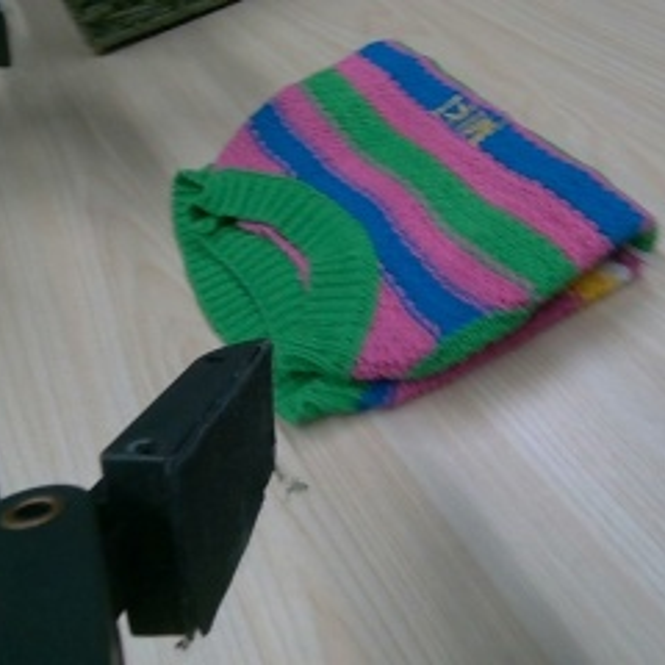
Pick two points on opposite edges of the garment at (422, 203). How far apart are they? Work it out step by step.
True size ~ 13.1 cm
Edges: (212, 321), (539, 139)
Size in the image = sqrt((539 - 212)**2 + (321 - 139)**2) = 374 px
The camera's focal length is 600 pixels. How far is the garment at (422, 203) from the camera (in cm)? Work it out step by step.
Distance from the camera = focal length * true size / size in the image = 600 * 13.1 / 374 = 21.0 cm
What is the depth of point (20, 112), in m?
0.338
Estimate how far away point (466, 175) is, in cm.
21.3
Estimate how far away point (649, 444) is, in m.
0.167
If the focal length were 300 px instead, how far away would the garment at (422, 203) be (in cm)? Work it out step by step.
Distance from the camera = focal length * true size / size in the image = 300 * 13.1 / 374 = 10.5 cm
